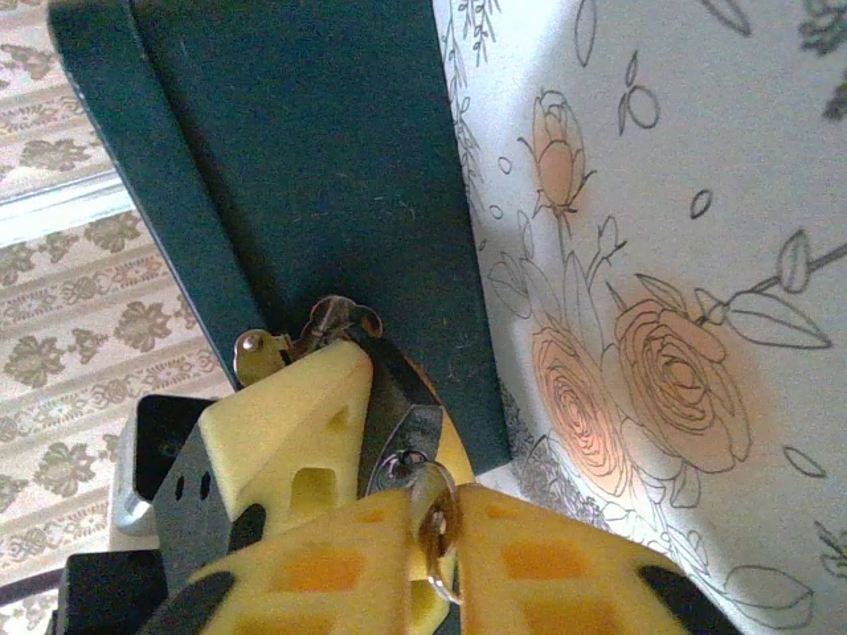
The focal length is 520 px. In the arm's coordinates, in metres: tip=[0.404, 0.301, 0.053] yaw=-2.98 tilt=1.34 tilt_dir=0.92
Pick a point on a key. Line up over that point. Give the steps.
Key: at (433, 509)
Going straight down, the gripper lands at: (619, 445)
Gap right in the image ≈ 0.000 m
Gap up in the image ≈ 0.007 m, after correcting for the viewing angle (in raw pixels, the point is below the landing spot)
Image right, in the arm's axes = (cos(yaw), sin(yaw)) = (cos(-2.98), sin(-2.98)) = (-0.987, -0.161)
Image up, in the arm's axes = (-sin(yaw), cos(yaw)) = (0.161, -0.987)
Move = gap right × image right + gap up × image up = 0.000 × (-0.987, -0.161) + 0.007 × (0.161, -0.987) = (0.001, -0.007) m
New position = tip + move = (0.404, 0.301) + (0.001, -0.007) = (0.405, 0.294) m
Length of the move = √(0.001² + (-0.007)²) = 0.007 m
Lined up to begin with (within 0.02 m)? 0.007 < 0.02, so yes
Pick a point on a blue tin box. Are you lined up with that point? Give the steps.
Blue tin box: at (305, 172)
Going straight down, the gripper lands at: (619, 445)
Gap right in the image ≈ -0.079 m
Gap up in the image ≈ 0.003 m
Image right, in the arm's axes = (cos(yaw), sin(yaw)) = (cos(-2.98), sin(-2.98)) = (-0.987, -0.161)
Image up, in the arm's axes = (-sin(yaw), cos(yaw)) = (0.161, -0.987)
Move = gap right × image right + gap up × image up = -0.079 × (-0.987, -0.161) + 0.003 × (0.161, -0.987) = (0.078, 0.010) m
New position = tip + move = (0.404, 0.301) + (0.078, 0.010) = (0.482, 0.311) m
Length of the move = √(0.078² + 0.010²) = 0.079 m
Lined up (within 0.02 m)? 0.079 ≥ 0.02, so no
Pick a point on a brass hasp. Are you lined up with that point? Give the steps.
Brass hasp: at (266, 352)
Going straight down, the gripper lands at: (619, 445)
Gap right in the image ≈ -0.048 m
Gap up in the image ≈ -0.020 m, after correcting for the viewing angle (in raw pixels, the point is above the landing spot)
Image right, in the arm's axes = (cos(yaw), sin(yaw)) = (cos(-2.98), sin(-2.98)) = (-0.987, -0.161)
Image up, in the arm's axes = (-sin(yaw), cos(yaw)) = (0.161, -0.987)
Move = gap right × image right + gap up × image up = -0.048 × (-0.987, -0.161) + (-0.020) × (0.161, -0.987) = (0.044, 0.027) m
New position = tip + move = (0.404, 0.301) + (0.044, 0.027) = (0.448, 0.328) m
Length of the move = √(0.044² + 0.027²) = 0.052 m
Lined up (within 0.02 m)? 0.052 ≥ 0.02, so no
